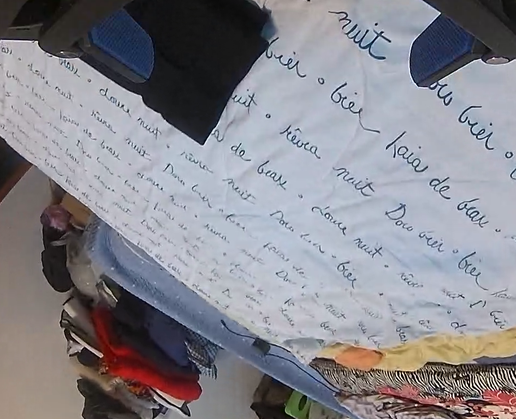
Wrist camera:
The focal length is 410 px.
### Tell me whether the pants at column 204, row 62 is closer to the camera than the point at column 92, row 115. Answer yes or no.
yes

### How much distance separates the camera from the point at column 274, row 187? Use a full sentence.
Looking through the camera, the point at column 274, row 187 is about 41.6 cm away.

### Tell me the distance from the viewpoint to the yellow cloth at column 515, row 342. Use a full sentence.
The yellow cloth at column 515, row 342 sits 46.6 cm from the camera.

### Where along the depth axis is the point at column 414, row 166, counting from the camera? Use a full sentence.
Measured from the camera, the point at column 414, row 166 is 30.1 cm away.

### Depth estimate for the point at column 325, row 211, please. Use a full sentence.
The point at column 325, row 211 appears at a camera distance of 40.7 cm.

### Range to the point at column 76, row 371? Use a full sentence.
Relative to the camera, the point at column 76, row 371 sits at a depth of 214.2 cm.

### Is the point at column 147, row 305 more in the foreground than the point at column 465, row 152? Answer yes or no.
no

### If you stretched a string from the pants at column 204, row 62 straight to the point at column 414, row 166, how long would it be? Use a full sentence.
From the pants at column 204, row 62 to the point at column 414, row 166 it is 18.4 cm.

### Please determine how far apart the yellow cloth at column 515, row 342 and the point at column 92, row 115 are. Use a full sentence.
Between the yellow cloth at column 515, row 342 and the point at column 92, row 115, the distance is 65.4 cm.

